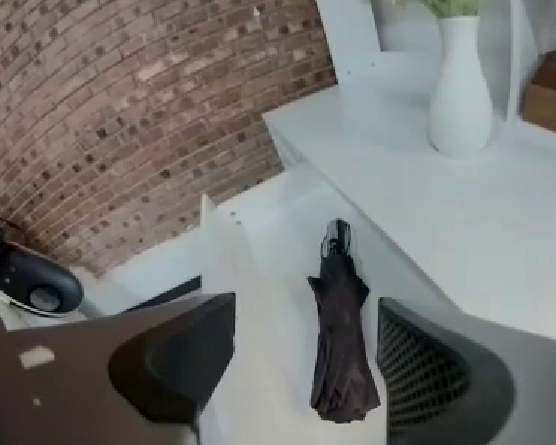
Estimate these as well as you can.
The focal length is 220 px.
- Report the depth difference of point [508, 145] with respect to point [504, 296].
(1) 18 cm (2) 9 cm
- 2
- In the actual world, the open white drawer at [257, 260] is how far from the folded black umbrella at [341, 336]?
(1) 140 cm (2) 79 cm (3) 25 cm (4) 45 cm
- 3
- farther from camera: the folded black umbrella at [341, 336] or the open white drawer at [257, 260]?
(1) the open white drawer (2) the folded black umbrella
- 1
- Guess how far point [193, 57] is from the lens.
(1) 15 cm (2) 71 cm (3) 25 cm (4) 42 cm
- 2
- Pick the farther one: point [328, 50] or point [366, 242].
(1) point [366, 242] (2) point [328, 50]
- 2
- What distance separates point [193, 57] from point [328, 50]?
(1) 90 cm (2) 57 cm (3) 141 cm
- 2
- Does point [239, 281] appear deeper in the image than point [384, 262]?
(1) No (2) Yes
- 2
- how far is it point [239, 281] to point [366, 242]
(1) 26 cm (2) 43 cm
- 1
